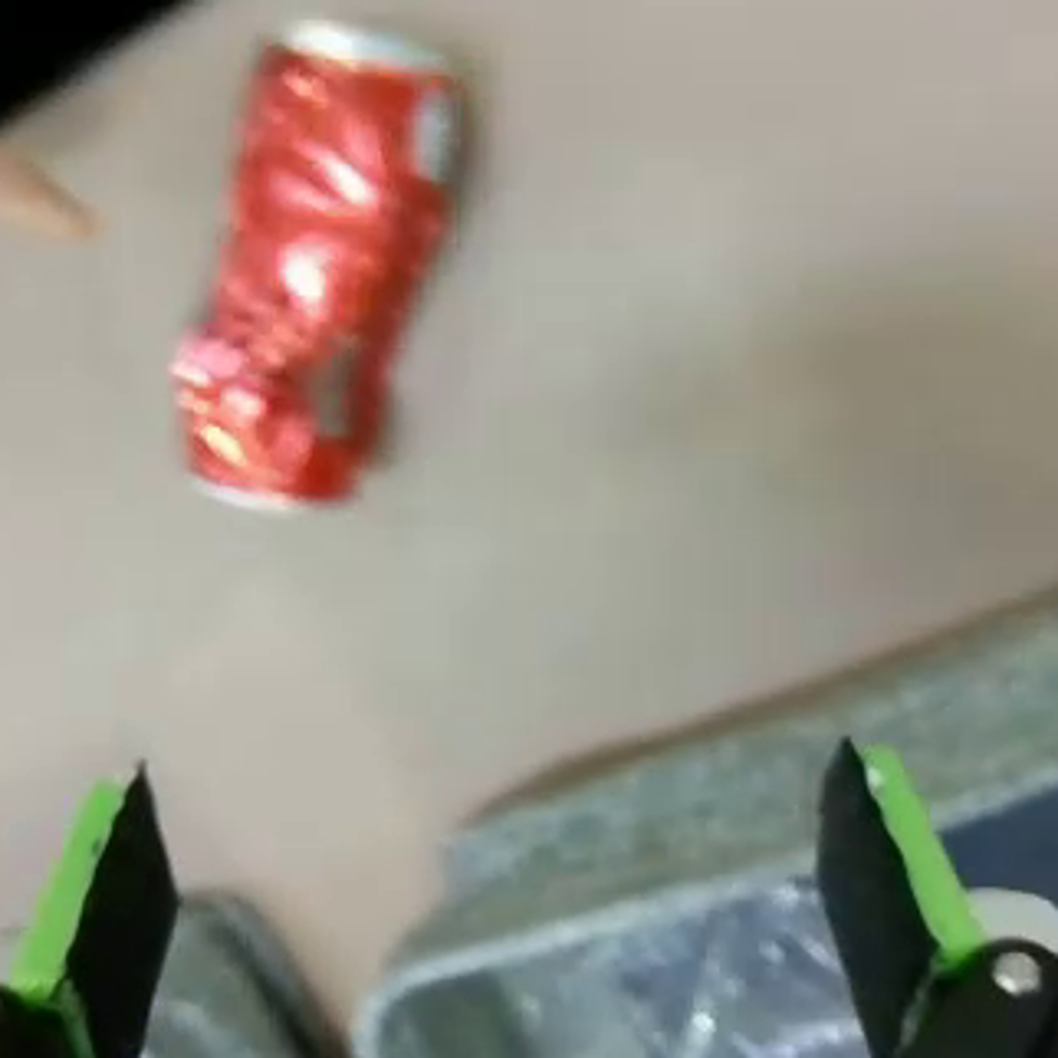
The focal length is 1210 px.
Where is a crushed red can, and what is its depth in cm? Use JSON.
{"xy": [346, 165], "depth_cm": 29.4}
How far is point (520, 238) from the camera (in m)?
0.327
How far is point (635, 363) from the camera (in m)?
0.324
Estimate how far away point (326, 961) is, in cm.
40.3
